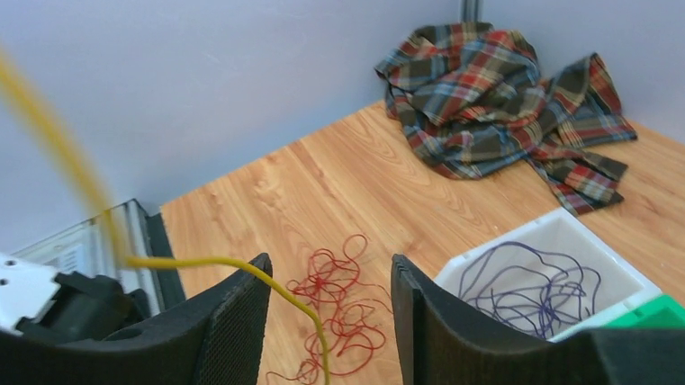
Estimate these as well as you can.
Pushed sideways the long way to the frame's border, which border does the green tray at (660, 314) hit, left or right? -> left
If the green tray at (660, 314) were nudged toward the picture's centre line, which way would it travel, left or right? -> left
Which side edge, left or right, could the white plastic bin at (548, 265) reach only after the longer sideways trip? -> left
